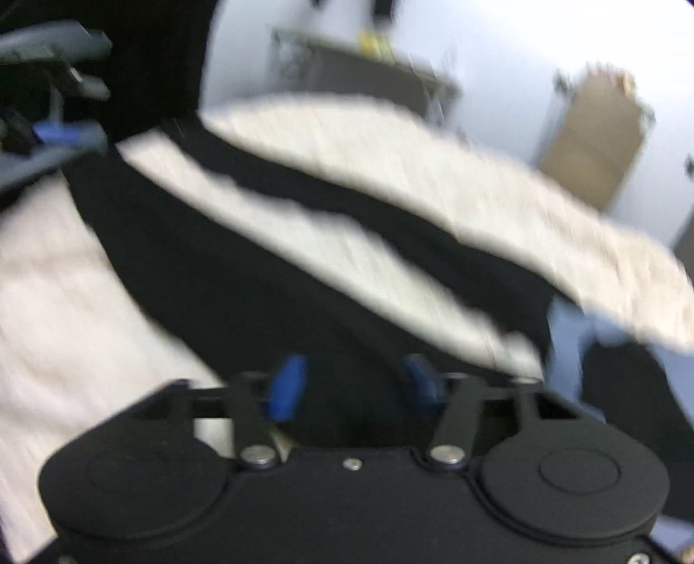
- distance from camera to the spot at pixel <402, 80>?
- 1410 mm
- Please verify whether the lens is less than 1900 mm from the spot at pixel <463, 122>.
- yep
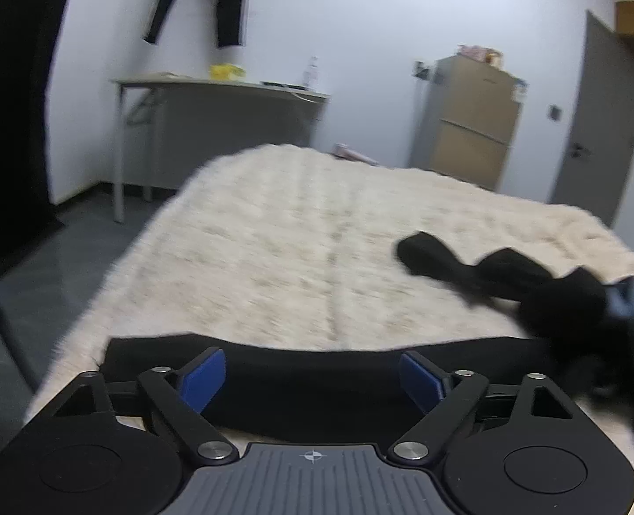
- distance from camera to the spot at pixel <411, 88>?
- 1529 mm
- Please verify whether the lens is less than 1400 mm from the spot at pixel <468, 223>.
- yep
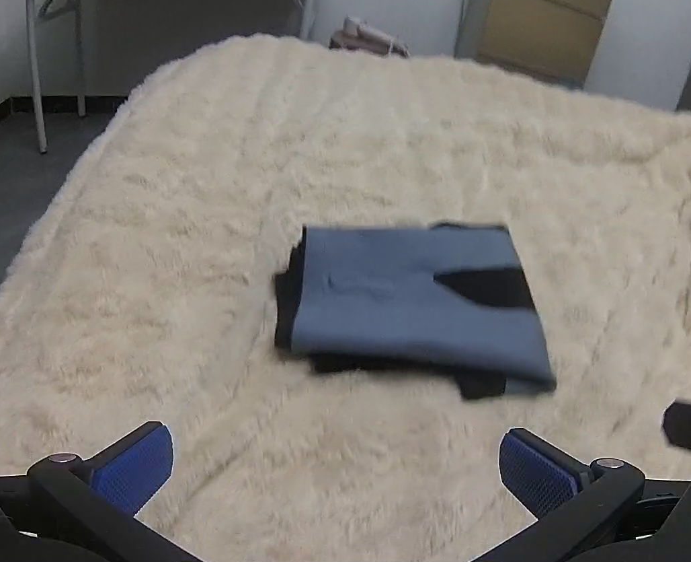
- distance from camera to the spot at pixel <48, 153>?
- 1526 mm
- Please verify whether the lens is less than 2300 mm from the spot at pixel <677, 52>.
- yep
